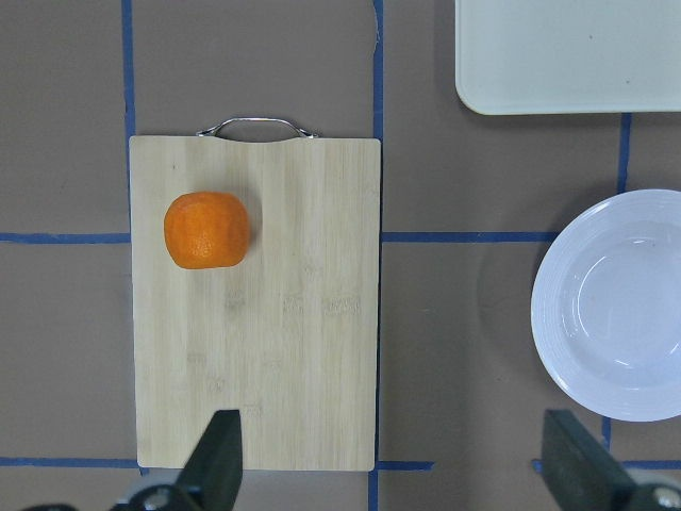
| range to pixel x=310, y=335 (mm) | 492 |
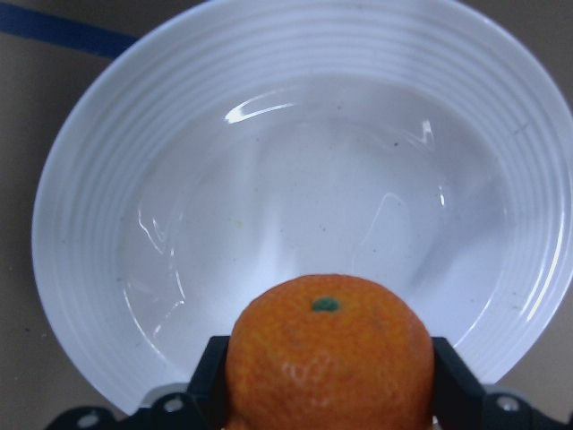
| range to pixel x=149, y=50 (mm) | 135 |
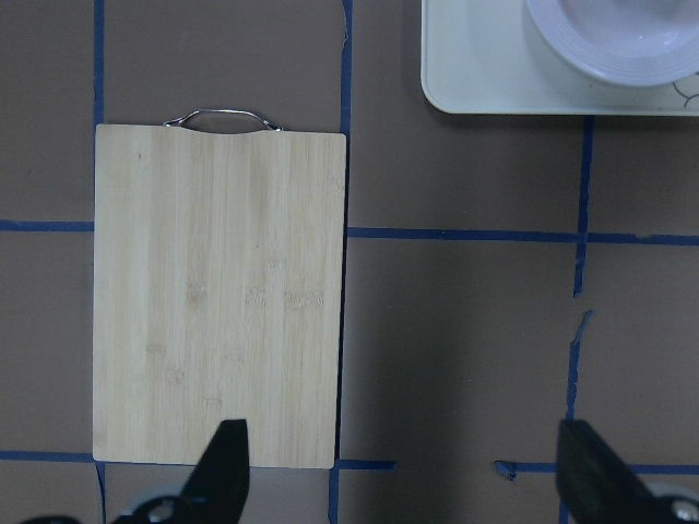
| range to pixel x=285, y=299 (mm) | 499 |
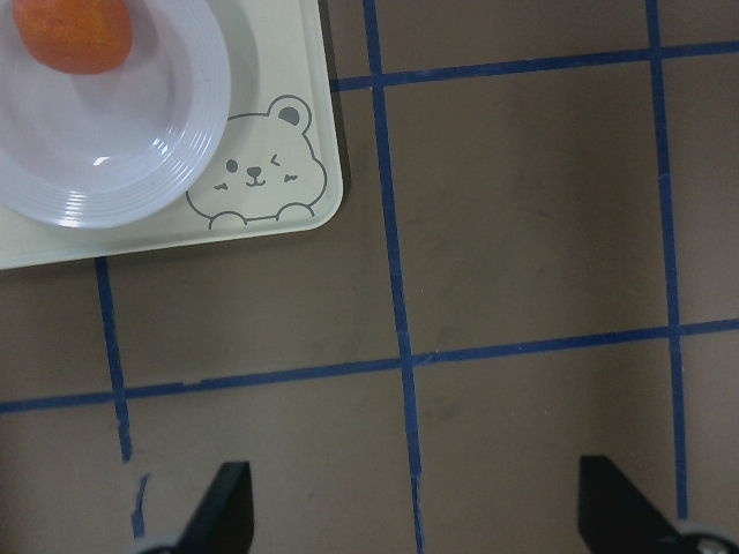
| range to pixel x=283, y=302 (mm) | 455 |
